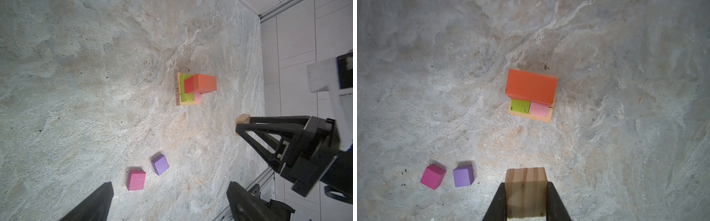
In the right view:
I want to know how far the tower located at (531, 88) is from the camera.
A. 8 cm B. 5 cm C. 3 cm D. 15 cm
D
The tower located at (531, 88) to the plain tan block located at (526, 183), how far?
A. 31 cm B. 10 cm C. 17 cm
B
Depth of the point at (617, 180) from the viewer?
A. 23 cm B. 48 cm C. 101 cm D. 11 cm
A
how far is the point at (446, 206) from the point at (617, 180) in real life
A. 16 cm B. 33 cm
B
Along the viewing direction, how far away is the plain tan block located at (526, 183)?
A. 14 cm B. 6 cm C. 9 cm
C
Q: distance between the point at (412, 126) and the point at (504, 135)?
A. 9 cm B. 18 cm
B
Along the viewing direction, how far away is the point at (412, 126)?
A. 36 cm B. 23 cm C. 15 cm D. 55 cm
B
